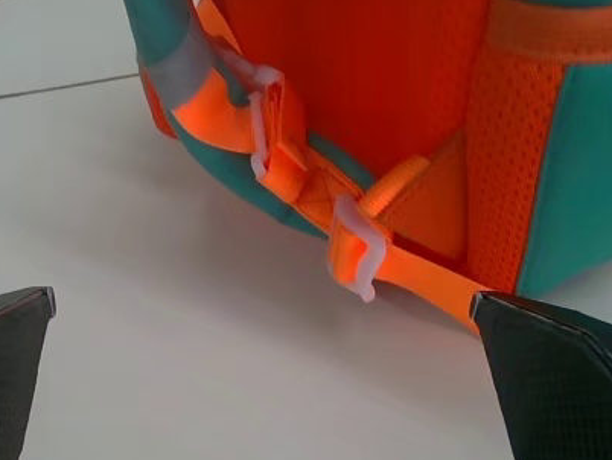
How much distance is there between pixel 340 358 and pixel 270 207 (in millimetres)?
60

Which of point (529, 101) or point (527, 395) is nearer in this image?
point (527, 395)

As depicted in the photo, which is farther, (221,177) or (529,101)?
(221,177)

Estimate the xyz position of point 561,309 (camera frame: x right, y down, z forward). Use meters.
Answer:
(0.036, 0.011, 0.089)

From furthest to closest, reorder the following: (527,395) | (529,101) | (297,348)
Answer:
(297,348), (529,101), (527,395)

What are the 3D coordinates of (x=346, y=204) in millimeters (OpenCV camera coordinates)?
(12, -7, 187)

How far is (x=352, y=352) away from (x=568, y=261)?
71 millimetres

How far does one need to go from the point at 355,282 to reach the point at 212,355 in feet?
0.200

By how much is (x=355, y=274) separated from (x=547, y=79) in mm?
73

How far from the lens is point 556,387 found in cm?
7.9

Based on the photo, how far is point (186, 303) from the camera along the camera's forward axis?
8.95 inches

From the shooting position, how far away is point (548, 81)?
0.474 feet

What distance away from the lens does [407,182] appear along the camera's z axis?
18.0 cm

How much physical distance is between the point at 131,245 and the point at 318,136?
0.093 m

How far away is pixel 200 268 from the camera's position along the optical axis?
0.780ft

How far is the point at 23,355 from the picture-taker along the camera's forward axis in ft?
0.270

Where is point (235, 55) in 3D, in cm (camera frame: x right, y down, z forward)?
(-2.5, -6.0, 21.2)

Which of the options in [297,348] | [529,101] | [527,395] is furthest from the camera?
[297,348]

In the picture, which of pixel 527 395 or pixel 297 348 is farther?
pixel 297 348

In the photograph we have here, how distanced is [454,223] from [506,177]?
26 mm

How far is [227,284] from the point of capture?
0.760 ft

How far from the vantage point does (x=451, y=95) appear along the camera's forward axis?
0.551ft

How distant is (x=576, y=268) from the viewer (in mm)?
187
